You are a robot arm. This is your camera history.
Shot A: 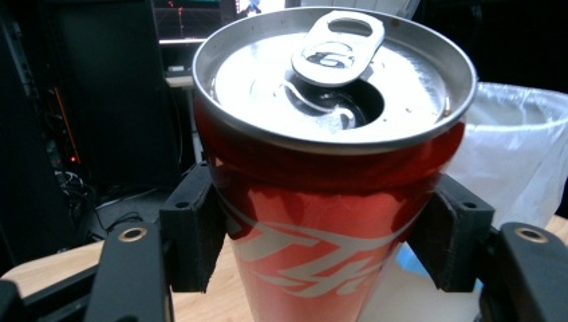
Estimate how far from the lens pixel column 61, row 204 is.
1.2 meters

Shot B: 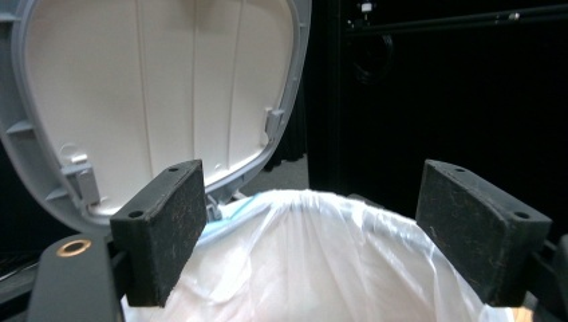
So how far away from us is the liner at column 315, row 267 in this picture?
0.3 meters

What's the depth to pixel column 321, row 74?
1.3 meters

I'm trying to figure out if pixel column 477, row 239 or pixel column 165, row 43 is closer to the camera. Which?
pixel column 477, row 239

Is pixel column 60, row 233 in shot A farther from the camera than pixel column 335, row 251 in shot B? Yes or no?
yes

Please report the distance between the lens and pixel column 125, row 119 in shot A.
1.5 meters

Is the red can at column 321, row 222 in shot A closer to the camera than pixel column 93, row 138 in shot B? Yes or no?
yes

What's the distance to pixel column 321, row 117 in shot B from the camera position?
1.4 meters

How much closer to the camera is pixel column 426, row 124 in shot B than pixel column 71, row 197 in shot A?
0.2 meters

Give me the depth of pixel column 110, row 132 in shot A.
1.5 meters

